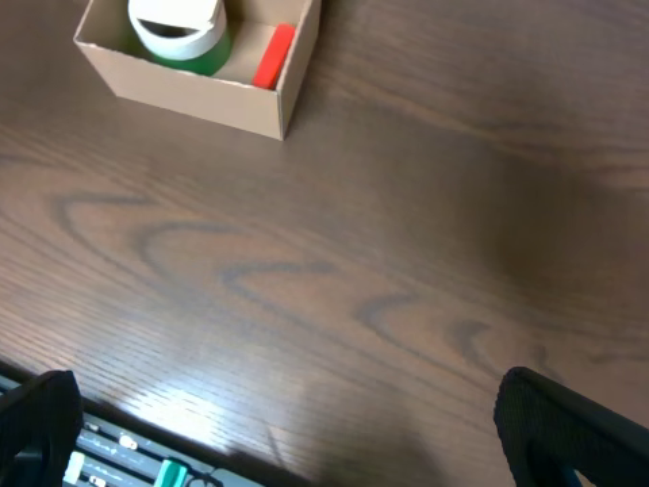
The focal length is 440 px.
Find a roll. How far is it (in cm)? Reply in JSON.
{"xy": [185, 49], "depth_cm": 41.3}
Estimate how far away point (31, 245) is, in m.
0.448
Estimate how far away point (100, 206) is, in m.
0.454
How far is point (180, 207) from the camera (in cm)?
45.2
